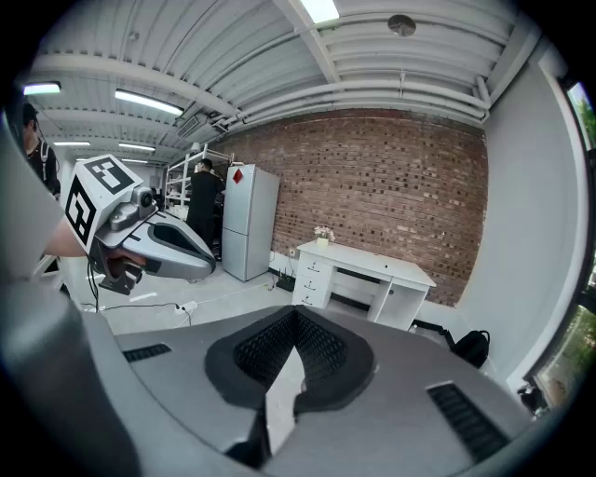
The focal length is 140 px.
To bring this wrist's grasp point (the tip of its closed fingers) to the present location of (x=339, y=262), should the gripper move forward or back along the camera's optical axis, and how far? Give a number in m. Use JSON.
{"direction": "forward", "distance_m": 1.040}

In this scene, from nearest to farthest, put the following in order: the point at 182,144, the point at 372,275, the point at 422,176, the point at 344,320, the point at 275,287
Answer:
the point at 344,320 → the point at 372,275 → the point at 422,176 → the point at 275,287 → the point at 182,144

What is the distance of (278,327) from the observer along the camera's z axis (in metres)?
0.08

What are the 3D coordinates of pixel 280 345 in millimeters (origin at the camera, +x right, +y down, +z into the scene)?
(-10, 72, 79)

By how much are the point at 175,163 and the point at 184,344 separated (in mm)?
6132

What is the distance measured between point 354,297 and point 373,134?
207.0cm

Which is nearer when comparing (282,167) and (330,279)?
(330,279)

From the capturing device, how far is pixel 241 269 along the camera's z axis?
182.5cm

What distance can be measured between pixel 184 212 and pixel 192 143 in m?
2.22

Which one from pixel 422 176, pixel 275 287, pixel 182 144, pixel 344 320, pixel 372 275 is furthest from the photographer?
pixel 182 144

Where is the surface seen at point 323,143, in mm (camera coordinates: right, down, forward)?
(373, -1261, 1702)

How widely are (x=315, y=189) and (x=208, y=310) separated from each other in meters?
1.92

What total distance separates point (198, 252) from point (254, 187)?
1648mm

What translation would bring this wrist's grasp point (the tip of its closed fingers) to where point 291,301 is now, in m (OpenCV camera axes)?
(-0.057, 0.748, 1.537)

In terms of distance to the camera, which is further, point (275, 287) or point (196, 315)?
point (275, 287)

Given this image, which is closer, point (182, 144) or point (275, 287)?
point (275, 287)

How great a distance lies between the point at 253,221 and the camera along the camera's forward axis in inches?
69.77

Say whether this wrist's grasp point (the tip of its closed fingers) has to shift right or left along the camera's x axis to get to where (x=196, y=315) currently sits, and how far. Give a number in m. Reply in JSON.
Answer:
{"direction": "left", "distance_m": 0.959}

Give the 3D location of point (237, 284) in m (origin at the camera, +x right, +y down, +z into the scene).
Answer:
(-0.800, 0.662, 1.798)

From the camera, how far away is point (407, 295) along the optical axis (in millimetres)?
1138

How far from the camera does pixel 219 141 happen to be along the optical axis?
9.424ft

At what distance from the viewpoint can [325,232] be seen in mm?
1517

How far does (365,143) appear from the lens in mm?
1445

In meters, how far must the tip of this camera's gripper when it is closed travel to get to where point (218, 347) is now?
0.07

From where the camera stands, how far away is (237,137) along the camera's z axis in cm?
253.0

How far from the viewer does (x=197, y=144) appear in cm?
238.1

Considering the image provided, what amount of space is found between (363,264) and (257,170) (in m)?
1.55
